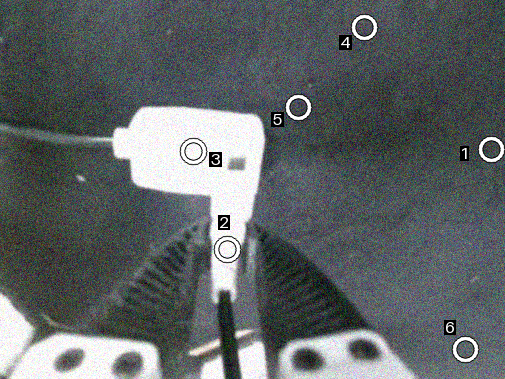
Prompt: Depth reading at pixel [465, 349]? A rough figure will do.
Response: About 0.24 metres.

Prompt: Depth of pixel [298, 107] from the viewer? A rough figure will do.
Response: Estimated at 0.14 metres.

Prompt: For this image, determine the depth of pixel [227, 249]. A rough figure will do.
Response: Around 0.12 metres.

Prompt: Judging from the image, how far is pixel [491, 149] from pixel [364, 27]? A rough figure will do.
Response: Approximately 0.08 metres.

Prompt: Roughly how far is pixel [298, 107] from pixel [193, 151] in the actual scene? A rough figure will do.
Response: Best guess: 0.04 metres.

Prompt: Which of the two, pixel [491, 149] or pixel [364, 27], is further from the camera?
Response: Pixel [491, 149], I'd say.

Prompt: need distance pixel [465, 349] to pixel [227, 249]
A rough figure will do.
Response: It comes to 0.21 metres.

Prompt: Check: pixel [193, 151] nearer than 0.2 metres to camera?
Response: yes

